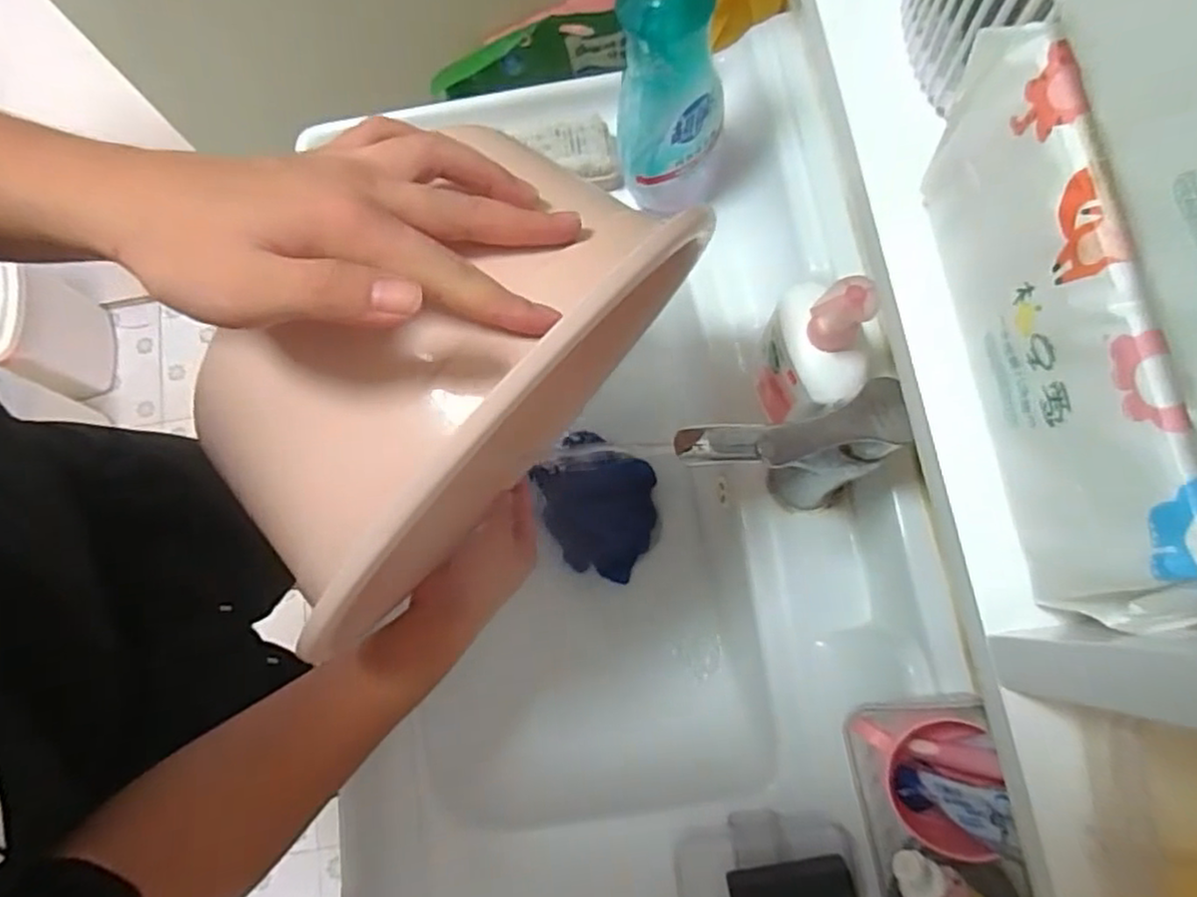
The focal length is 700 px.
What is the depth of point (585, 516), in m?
0.682
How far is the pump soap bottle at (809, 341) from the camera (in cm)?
52.0
